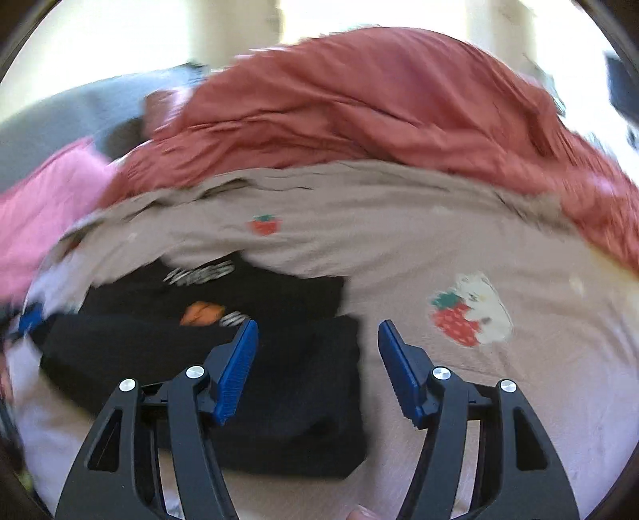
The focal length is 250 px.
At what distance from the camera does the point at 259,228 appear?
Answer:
35.7 cm
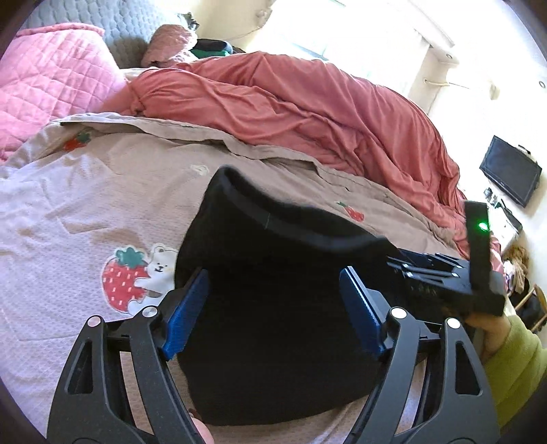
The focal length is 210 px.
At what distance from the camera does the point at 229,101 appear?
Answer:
44.7 cm
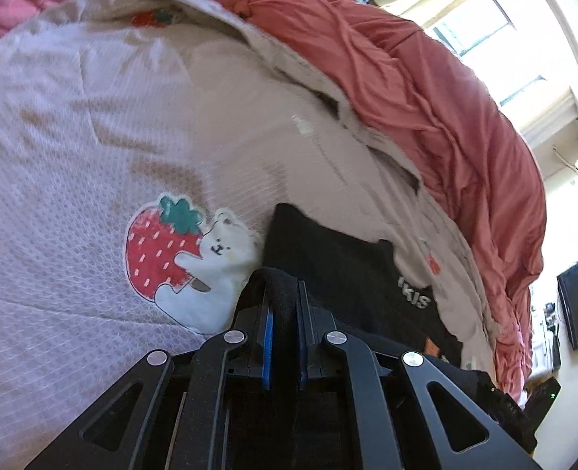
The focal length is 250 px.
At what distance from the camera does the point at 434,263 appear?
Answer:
38.5 cm
